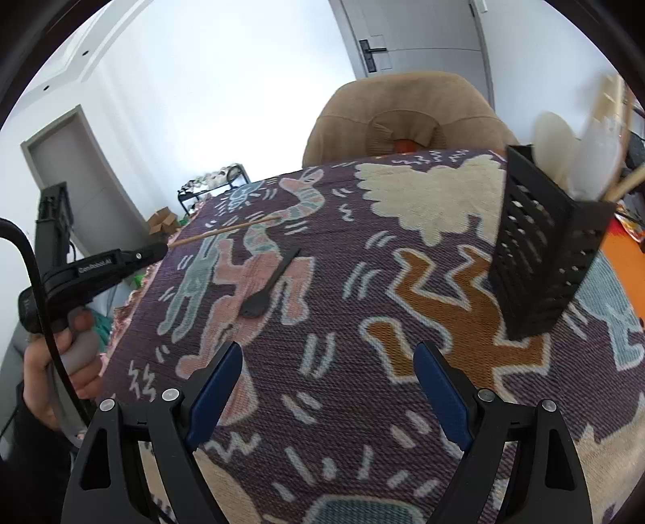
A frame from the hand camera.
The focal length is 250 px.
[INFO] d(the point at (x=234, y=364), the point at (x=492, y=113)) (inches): 25
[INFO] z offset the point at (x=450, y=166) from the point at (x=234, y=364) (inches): 9
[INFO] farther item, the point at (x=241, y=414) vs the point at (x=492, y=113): point at (x=492, y=113)
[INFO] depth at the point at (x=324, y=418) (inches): 6
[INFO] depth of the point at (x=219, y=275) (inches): 12
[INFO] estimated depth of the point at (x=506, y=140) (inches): 15
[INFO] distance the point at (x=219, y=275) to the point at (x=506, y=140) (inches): 24
